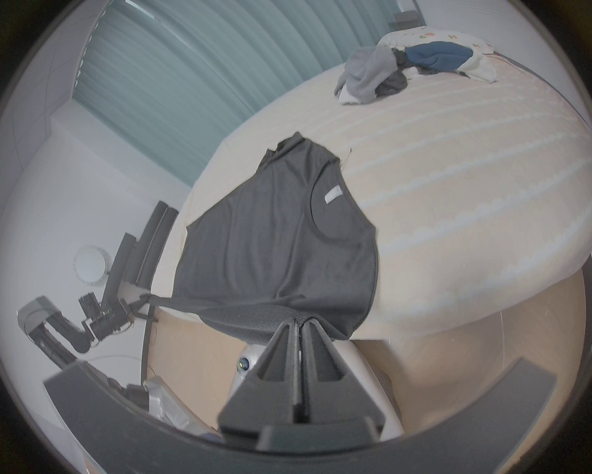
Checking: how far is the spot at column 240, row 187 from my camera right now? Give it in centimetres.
approx. 46.8cm

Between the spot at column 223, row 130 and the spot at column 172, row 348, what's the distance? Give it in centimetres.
approx. 231.0cm

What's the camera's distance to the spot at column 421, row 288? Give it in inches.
approx. 5.5in

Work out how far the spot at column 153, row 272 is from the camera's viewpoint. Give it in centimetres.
approx. 159.3cm

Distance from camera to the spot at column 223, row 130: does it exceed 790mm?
yes

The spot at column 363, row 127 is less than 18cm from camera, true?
no

